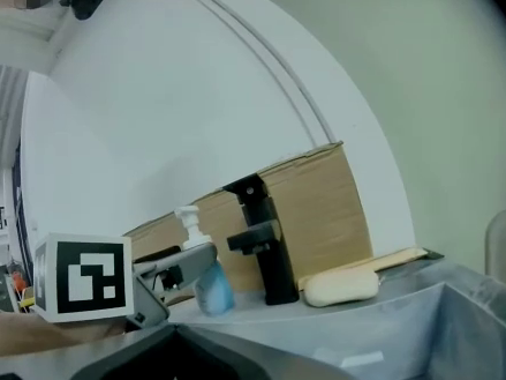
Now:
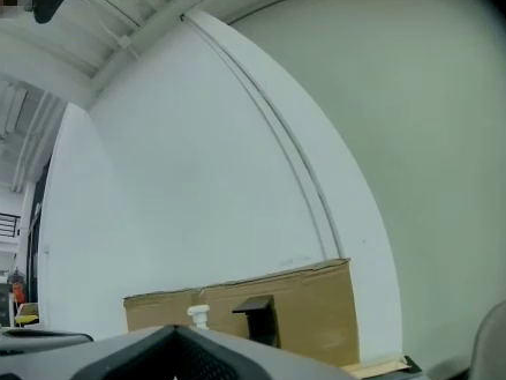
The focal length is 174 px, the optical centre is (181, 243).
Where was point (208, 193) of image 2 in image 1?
[184, 111]
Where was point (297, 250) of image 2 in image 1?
[286, 146]
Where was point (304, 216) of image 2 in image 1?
[288, 112]
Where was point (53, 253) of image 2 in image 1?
[41, 227]
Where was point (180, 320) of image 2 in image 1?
[174, 244]
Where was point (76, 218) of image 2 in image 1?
[56, 182]
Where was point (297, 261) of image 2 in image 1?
[288, 157]
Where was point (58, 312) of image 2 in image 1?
hidden
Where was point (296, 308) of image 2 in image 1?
[295, 201]
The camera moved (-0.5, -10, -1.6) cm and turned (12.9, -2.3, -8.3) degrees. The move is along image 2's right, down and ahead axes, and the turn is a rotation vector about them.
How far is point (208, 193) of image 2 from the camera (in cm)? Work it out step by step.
Same point in image 1: (184, 111)
Lens distortion: too large to triangulate
Depth by eye: about 46.1 cm
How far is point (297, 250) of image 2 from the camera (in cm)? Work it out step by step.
Same point in image 1: (286, 146)
Lens distortion: too large to triangulate
Depth by eye: about 31.4 cm
